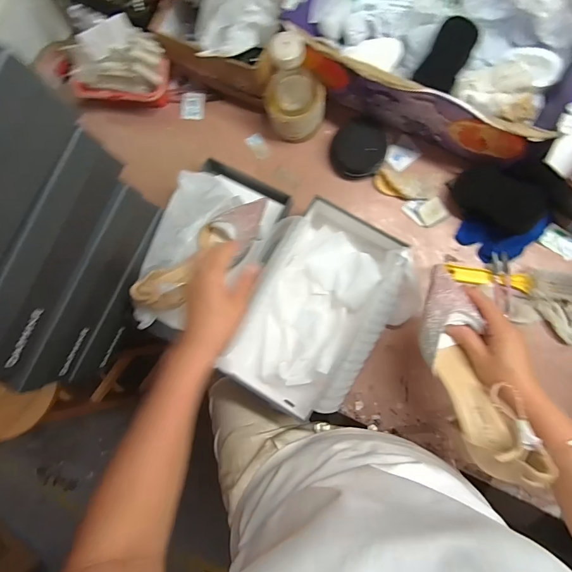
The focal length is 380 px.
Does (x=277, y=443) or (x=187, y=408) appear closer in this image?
(x=187, y=408)

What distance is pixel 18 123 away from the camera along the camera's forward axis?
321mm

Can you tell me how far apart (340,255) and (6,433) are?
0.780 metres

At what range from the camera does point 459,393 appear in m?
0.451

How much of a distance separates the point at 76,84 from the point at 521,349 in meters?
0.787

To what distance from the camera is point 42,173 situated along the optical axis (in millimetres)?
368

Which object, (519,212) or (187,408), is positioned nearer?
(187,408)

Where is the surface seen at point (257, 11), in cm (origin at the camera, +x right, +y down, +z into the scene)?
(-3.8, -37.6, 51.7)

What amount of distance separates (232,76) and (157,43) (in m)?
0.131

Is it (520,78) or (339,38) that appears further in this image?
(339,38)

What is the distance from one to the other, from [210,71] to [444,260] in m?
0.490

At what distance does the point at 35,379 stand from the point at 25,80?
359mm

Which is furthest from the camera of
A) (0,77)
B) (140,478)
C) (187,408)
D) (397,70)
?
(397,70)

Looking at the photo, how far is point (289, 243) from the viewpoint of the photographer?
55.4cm

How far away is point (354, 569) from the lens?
24.9cm

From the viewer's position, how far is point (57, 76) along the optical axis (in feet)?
2.231

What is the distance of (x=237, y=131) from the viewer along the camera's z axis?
0.674m

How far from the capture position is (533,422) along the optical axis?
411mm

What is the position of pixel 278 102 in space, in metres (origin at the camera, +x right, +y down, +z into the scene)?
(-0.012, -0.285, 0.588)

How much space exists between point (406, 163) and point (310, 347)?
345mm

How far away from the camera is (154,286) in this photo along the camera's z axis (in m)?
0.557

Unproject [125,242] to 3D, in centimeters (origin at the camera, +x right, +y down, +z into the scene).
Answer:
(-22.4, -6.0, 52.8)

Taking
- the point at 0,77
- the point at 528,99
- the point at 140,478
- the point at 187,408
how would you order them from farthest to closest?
the point at 528,99, the point at 187,408, the point at 140,478, the point at 0,77
